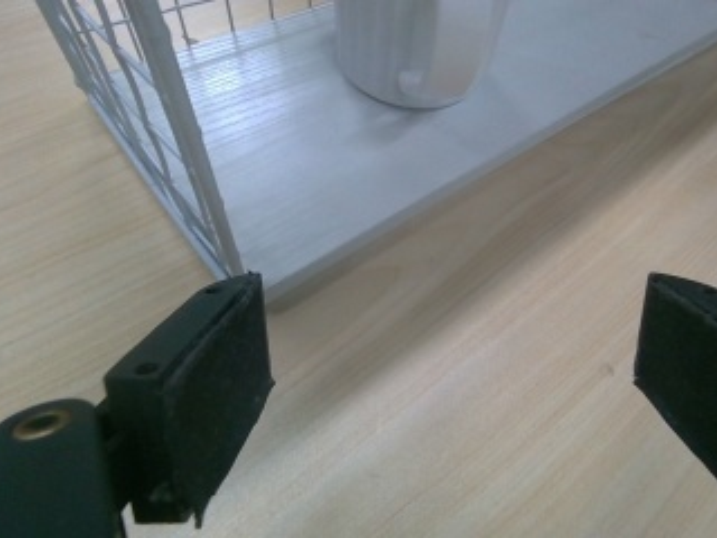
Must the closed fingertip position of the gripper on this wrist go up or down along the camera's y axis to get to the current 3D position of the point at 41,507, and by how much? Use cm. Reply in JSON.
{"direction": "down", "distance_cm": 1.7}

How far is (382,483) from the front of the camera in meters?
0.16

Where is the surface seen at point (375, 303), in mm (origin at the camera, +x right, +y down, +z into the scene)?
(7, 14, 200)

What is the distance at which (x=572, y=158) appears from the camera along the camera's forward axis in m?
0.25

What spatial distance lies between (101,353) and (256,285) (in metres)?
0.12

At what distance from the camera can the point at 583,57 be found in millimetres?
280

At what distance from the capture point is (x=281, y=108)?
0.796ft

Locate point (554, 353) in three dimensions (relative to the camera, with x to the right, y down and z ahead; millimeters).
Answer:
(79, 34, 190)

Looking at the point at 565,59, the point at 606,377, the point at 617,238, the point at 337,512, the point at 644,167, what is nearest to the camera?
the point at 337,512

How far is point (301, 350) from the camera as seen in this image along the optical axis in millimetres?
188

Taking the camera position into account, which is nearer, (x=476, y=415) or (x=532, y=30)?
(x=476, y=415)

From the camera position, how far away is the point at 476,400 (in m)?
0.18

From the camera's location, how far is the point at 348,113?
9.56 inches

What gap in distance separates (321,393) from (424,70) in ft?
0.50

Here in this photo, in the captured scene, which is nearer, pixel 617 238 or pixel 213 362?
pixel 213 362

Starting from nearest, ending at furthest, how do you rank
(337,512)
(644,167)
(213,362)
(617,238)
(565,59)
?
1. (213,362)
2. (337,512)
3. (617,238)
4. (644,167)
5. (565,59)

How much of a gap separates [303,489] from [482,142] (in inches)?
6.81

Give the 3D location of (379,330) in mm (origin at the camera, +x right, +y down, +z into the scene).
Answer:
(9, 24, 194)

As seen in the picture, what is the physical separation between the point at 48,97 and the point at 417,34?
190 mm

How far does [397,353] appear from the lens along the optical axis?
0.619 ft

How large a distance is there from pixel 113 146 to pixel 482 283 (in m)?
0.19

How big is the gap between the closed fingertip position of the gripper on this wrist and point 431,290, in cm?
9.3

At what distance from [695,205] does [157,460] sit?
271 millimetres

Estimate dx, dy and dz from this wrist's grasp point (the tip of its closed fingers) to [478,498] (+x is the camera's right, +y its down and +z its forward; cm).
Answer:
(2.0, 7.0, 4.8)

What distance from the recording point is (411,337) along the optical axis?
0.19 m

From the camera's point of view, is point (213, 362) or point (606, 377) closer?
point (213, 362)

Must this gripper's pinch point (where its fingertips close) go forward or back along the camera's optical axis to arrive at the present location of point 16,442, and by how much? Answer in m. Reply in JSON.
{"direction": "back", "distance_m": 0.050}
